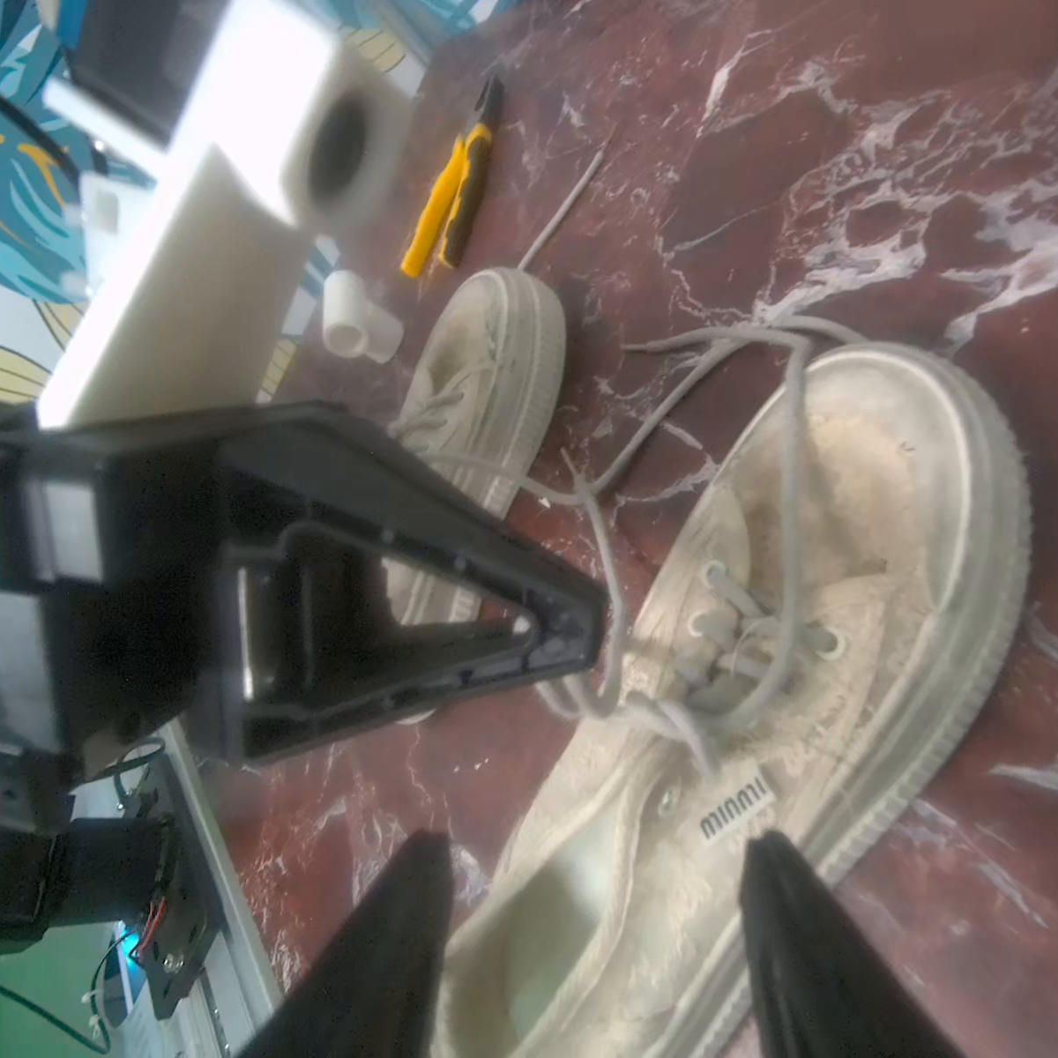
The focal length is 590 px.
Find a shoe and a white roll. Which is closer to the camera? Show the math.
Shoe: pixel (802, 733), depth: about 16.5 cm
White roll: pixel (361, 328), depth: about 46.4 cm
Compare the depths: 16.5 < 46.4
Closer: shoe
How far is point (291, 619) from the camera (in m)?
0.12
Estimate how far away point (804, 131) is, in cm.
29.4
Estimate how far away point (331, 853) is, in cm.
34.6
